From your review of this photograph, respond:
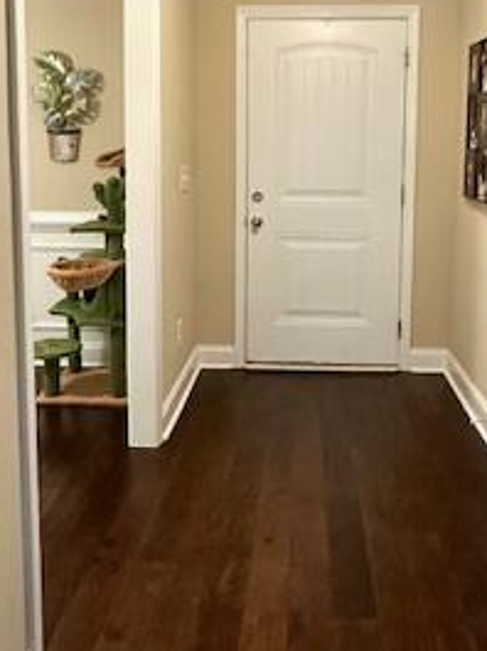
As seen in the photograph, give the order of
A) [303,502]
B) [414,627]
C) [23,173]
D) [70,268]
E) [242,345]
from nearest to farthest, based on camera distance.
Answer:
1. [23,173]
2. [414,627]
3. [303,502]
4. [70,268]
5. [242,345]

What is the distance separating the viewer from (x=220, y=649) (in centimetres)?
192

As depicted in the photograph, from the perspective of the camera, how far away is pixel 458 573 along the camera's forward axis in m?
2.21

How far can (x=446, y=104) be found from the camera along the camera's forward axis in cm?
350

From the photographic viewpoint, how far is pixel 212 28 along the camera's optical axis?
349cm

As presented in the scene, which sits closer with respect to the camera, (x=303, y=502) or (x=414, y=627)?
(x=414, y=627)

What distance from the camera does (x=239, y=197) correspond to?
3.73 meters

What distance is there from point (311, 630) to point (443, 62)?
2.80 metres

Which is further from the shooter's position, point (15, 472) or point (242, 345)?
point (242, 345)

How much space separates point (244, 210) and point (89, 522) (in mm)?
1867

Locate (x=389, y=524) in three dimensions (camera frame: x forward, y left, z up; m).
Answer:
(2.47, -0.51, -0.66)

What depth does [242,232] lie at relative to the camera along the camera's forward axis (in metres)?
3.78

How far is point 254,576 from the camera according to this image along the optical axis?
7.24 feet

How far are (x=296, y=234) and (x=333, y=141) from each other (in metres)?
0.56

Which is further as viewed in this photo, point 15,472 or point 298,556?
point 298,556

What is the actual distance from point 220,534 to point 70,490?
0.65m

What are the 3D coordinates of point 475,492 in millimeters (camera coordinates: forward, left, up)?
(2667, -882, -602)

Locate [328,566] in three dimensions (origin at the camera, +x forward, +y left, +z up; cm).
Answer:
(225, -27, -71)

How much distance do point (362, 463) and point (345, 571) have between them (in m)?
0.73

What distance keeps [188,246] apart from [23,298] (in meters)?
2.09

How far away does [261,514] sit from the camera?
254cm

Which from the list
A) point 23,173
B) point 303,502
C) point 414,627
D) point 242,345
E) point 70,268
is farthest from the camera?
point 242,345

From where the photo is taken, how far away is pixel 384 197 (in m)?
3.66
